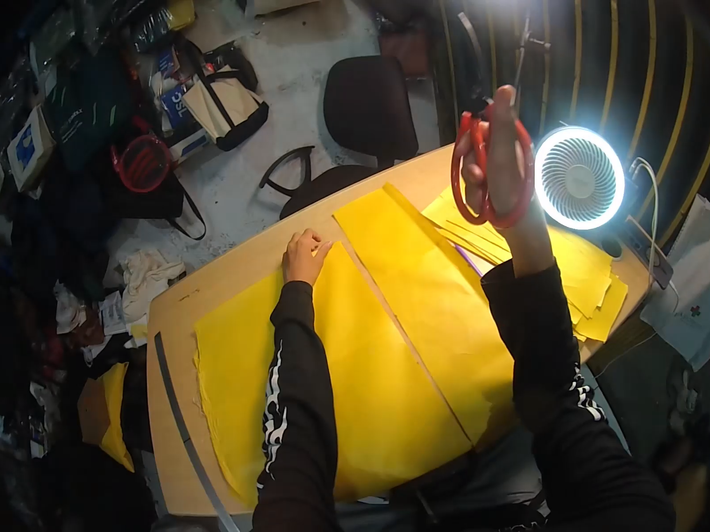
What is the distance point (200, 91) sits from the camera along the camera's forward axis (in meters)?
0.680

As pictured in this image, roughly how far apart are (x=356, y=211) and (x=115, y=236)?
135.8 centimetres

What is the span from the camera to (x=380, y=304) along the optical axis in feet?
1.438

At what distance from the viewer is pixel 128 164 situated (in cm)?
68.6

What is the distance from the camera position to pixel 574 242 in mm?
369

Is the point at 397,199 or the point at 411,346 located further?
the point at 397,199

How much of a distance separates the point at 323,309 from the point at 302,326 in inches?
2.54

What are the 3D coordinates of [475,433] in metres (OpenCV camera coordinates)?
(0.160, 0.222, 0.287)

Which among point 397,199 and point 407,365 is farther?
point 397,199

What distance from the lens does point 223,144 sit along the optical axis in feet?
2.740

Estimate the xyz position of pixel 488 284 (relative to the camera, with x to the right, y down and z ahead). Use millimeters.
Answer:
(146, 20, 273)

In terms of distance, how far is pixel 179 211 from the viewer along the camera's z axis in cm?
105.7

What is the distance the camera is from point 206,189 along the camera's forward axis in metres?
1.105

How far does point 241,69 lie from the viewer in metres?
0.756

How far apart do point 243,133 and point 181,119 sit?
259 mm

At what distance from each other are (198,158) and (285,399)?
104.7 centimetres

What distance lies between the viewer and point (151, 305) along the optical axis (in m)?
0.630

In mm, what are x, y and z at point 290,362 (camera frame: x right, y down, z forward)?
(-91, 136, 360)

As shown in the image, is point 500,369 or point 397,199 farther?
point 397,199

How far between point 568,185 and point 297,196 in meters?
1.061

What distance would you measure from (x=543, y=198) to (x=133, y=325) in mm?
1725
